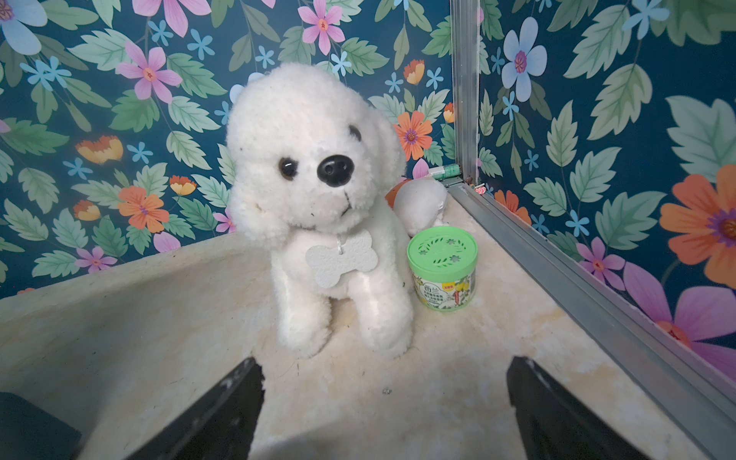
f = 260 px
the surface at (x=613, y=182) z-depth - 0.260m
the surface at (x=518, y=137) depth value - 0.365m
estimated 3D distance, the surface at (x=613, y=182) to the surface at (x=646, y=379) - 0.168m
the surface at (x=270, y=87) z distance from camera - 0.160m
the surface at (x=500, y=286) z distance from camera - 0.278m
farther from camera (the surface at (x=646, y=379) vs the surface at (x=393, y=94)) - the surface at (x=393, y=94)
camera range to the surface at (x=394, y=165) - 0.201m
